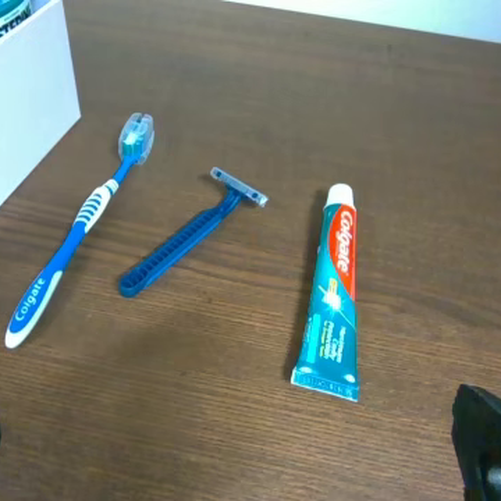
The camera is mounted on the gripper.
### Does reaching the blue toothbrush seen at (137, 137) mean moving the hand left or right? Format: JSON
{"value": "left"}

### how far in front of the tool tip is the blue toothbrush seen at (137, 137), along the approach
Measure in m. Format: JSON
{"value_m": 0.259}

### Find the gripper-frame vertical offset from the pointing axis to the blue toothbrush seen at (137, 137). Measure in m. Format: JSON Use signs: + is up.
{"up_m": 0.009}

